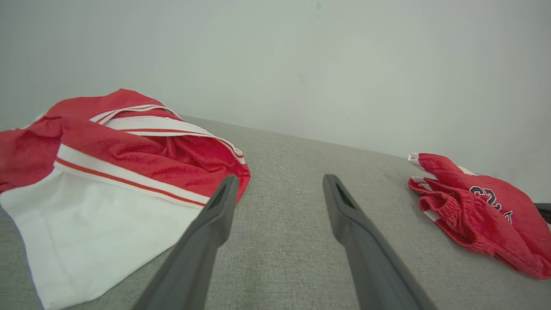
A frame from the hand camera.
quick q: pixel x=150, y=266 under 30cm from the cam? yes
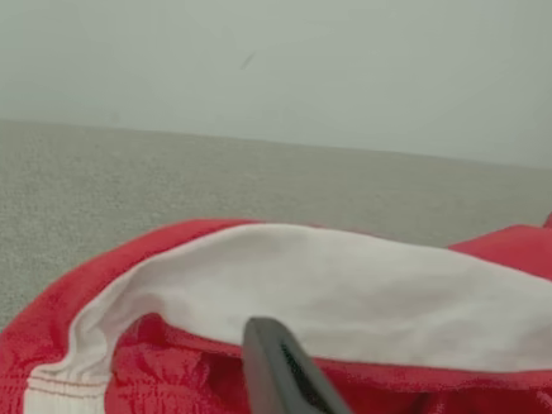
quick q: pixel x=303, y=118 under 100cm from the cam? yes
